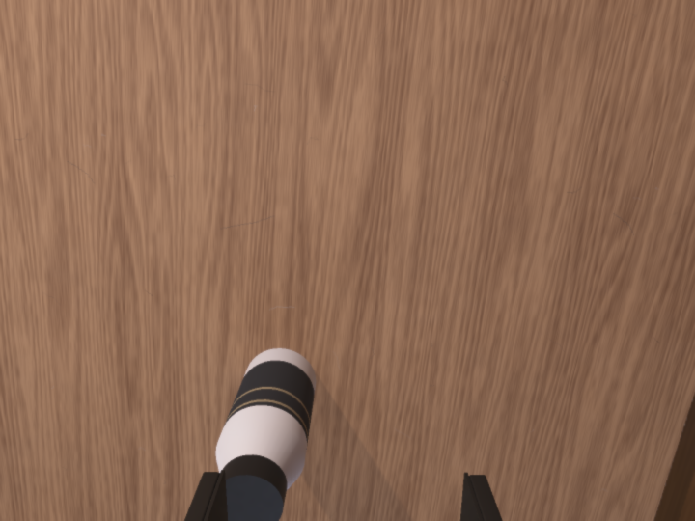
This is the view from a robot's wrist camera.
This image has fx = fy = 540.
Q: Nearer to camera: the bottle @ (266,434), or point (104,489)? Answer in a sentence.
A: The bottle @ (266,434) and point (104,489) differ in depth, and the closer of them is the bottle @ (266,434).
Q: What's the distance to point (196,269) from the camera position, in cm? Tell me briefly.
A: Point (196,269) lies at roughly 30.3 centimetres from the camera.
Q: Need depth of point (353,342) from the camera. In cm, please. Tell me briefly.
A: From the lens, point (353,342) is about 31.5 centimetres away.
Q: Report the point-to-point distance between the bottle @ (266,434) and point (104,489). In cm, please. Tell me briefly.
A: From the bottle @ (266,434) to point (104,489) it is 17.5 centimetres.
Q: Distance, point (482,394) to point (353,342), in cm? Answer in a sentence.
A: The direct distance between point (482,394) and point (353,342) works out to 8.4 centimetres.
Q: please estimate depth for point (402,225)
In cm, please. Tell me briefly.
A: The distance from the camera to point (402,225) is 29.4 centimetres.
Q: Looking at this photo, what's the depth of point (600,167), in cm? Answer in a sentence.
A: The estimated depth of point (600,167) from the camera is 28.3 centimetres.
